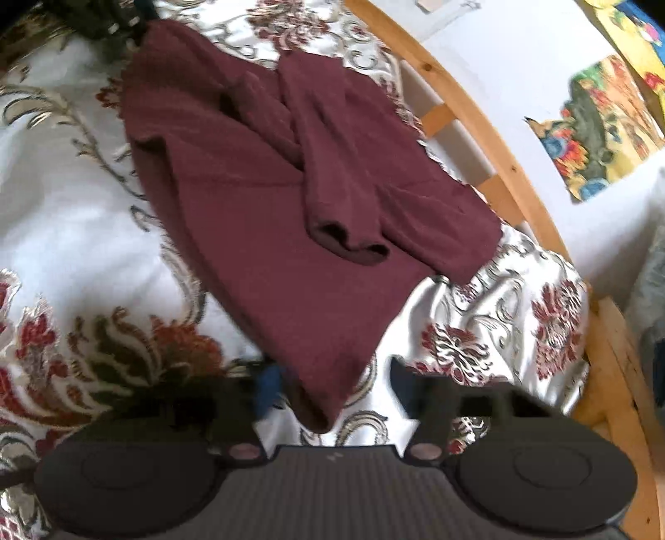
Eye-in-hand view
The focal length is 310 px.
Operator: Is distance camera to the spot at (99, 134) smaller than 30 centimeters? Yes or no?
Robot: Yes
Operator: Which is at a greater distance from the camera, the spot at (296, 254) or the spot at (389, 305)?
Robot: spot at (389, 305)
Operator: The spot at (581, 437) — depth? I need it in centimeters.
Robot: 4.8
